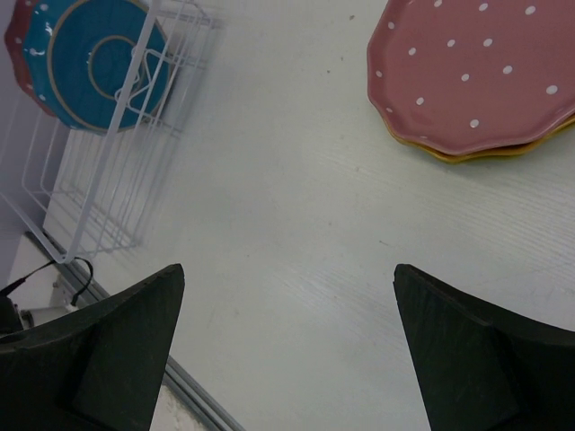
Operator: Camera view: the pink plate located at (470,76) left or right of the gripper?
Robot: right
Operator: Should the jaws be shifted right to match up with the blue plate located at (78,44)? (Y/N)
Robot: N
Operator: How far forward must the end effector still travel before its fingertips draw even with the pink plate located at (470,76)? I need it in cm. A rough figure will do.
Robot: 18 cm
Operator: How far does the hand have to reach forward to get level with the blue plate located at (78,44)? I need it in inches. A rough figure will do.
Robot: 14 in
